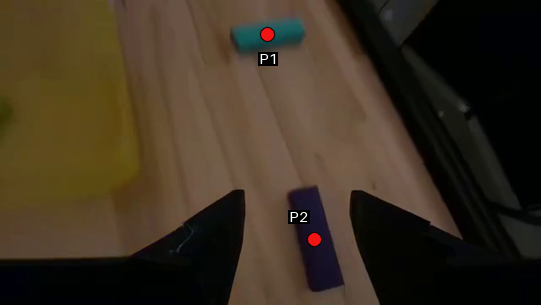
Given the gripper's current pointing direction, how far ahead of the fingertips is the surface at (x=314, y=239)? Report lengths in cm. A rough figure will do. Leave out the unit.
8
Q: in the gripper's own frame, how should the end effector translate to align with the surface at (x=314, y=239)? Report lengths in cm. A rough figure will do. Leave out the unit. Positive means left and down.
(-2, 8)
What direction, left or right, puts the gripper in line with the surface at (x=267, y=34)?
left
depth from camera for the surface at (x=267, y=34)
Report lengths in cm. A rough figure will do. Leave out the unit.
28
